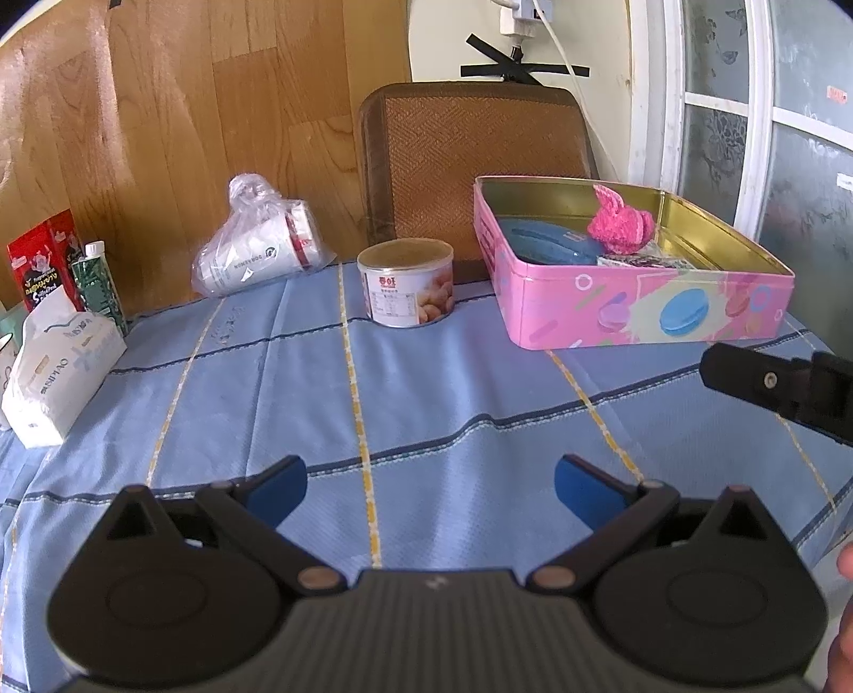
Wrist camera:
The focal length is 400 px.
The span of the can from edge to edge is 3.0 in.
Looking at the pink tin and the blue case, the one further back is the blue case.
